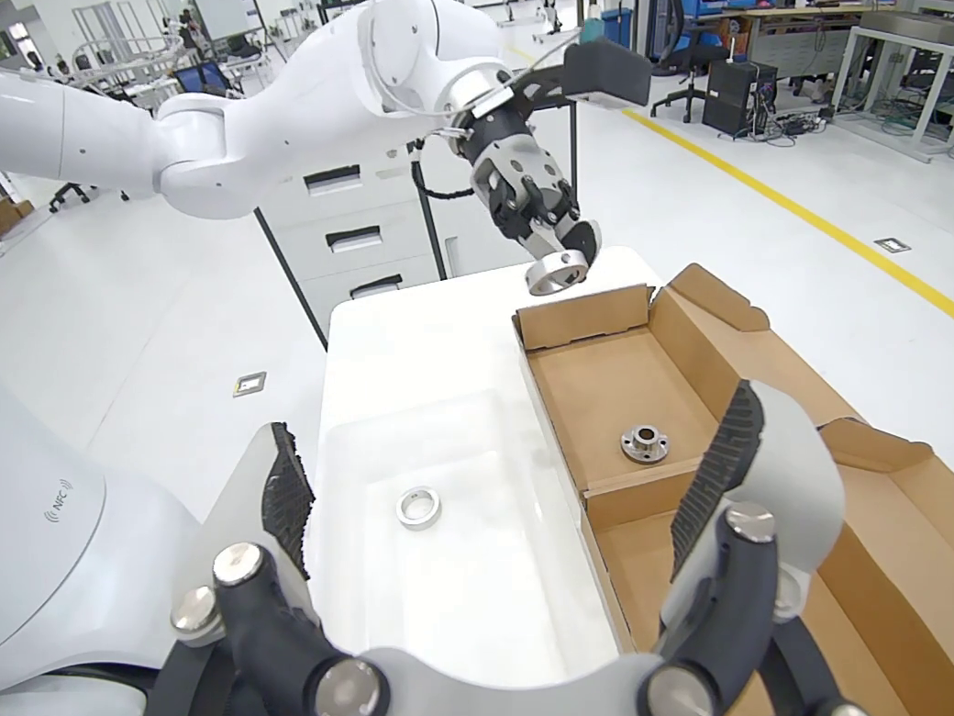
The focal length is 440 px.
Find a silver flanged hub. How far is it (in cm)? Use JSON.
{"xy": [645, 445], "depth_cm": 51.9}
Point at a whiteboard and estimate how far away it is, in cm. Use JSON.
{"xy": [225, 1], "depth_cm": 408.1}
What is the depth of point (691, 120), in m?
3.410
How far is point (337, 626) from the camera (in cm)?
42.0
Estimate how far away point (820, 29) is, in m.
3.026
